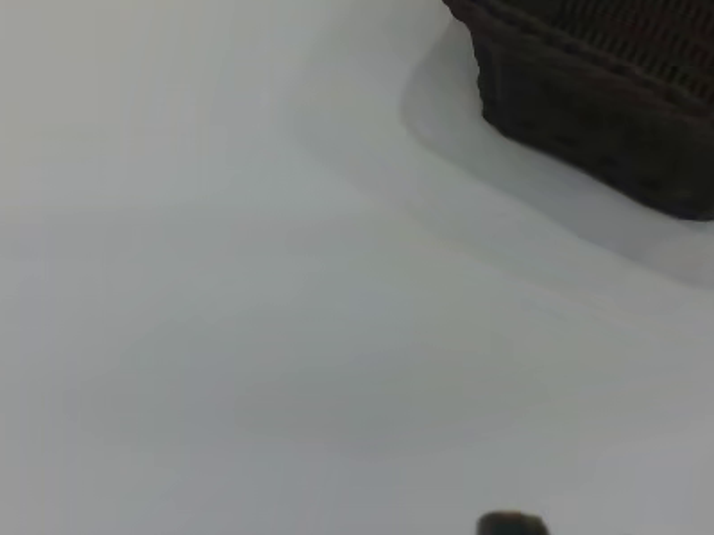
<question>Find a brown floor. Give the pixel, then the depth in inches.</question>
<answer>I can't answer that: there isn't a brown floor in the photo.</answer>
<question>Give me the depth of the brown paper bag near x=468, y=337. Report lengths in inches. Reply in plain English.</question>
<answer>I can't answer that: there isn't a brown paper bag in the photo.</answer>
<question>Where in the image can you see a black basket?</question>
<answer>x=689, y=38</answer>
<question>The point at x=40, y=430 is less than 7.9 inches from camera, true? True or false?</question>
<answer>False.</answer>
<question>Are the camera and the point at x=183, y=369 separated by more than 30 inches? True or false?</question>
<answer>False.</answer>
